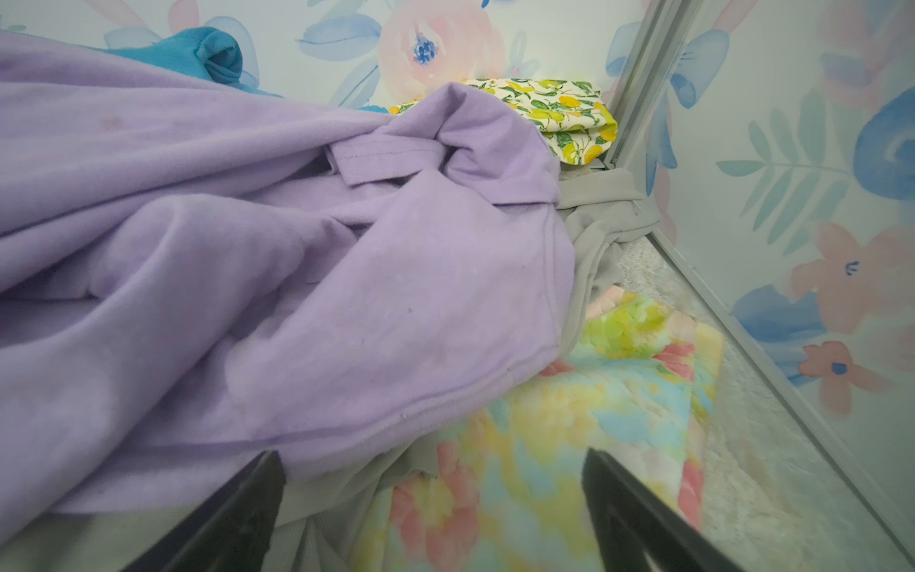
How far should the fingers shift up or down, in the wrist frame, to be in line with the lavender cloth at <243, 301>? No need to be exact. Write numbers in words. up by four centimetres
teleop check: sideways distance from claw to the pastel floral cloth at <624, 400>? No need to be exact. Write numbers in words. right by ten centimetres
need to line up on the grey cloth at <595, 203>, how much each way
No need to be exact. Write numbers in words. right by sixteen centimetres and up by two centimetres
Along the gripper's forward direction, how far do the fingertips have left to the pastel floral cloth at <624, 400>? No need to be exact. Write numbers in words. six centimetres
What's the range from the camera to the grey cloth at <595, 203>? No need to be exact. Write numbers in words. thirty-one centimetres
